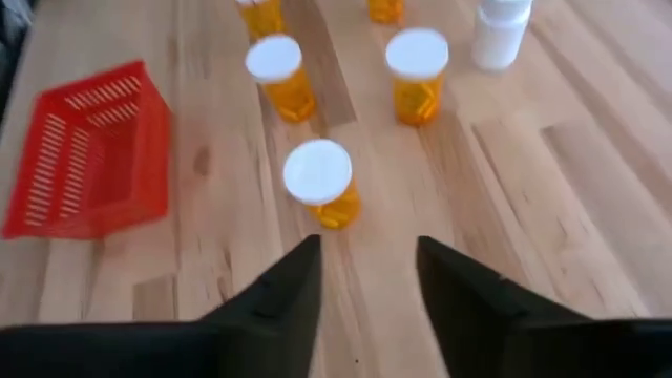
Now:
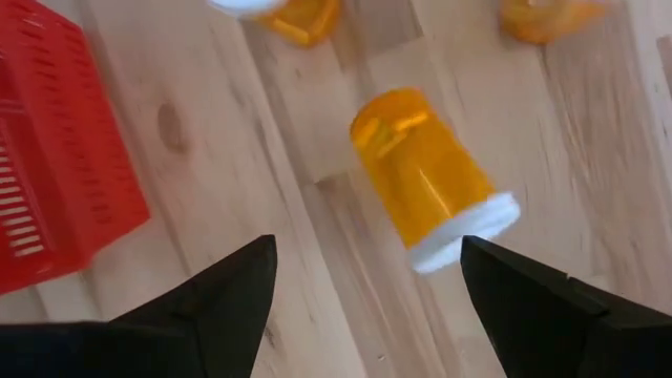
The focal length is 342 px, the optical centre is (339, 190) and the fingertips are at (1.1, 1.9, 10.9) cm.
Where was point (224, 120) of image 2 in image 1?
[237, 157]
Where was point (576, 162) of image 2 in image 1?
[440, 182]
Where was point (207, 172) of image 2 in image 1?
[216, 187]
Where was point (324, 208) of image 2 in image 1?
[288, 211]
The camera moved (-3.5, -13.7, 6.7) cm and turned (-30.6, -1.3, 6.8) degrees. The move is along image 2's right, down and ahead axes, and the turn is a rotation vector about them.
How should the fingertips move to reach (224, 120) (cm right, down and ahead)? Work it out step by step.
In image 1: (237, 157)
Lens distortion: small
With the camera's turn undone = (237, 157) rotated by (30.6, 1.3, -6.8) degrees = (208, -41)
Shift in y = -41 - 120 = -161 px
Pixels from centre = -41 - 190 = -231 px
Depth = (focal length * move down - pixels from centre * move ahead) / shift = (342 * (-13.7) - (-231) * 6.7) / (-161) = (-4685.4 - (-1547.7)) / (-161) = -3137.7 / (-161) = 19.5 cm
Right of the camera = (x - centre x) * depth / focal length = (224 - 339) * 19.5 / 342 = -6.6 cm
Down from the camera = (y - centre y) * depth / focal length = (120 - 190) * 19.5 / 342 = -4.0 cm
From the fingertips = (right, down, depth) - fingertips = (-6.6, -4.0, 19.5) - (1.1, 1.9, 10.9) = (-7.7, -5.9, 8.6) cm
If I closed now, would that point be between the fingertips? no
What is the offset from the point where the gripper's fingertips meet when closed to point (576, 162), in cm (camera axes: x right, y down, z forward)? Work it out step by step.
In image 1: (440, 182)
Lens distortion: small
With the camera's turn undone = (440, 182) rotated by (30.6, 1.3, -6.8) degrees = (454, -40)
Shift in y = -40 - 162 = -202 px
Pixels from centre = -40 - 190 = -230 px
Depth = (focal length * move down - pixels from centre * move ahead) / shift = (342 * (-13.7) - (-230) * 6.7) / (-202) = (-4685.4 - (-1541)) / (-202) = -3144.4 / (-202) = 15.6 cm
Right of the camera = (x - centre x) * depth / focal length = (576 - 339) * 15.6 / 342 = 10.8 cm
Down from the camera = (y - centre y) * depth / focal length = (162 - 190) * 15.6 / 342 = -1.3 cm
From the fingertips = (right, down, depth) - fingertips = (10.8, -1.3, 15.6) - (1.1, 1.9, 10.9) = (9.7, -3.2, 4.7) cm
If I closed now, would that point be between the fingertips? no
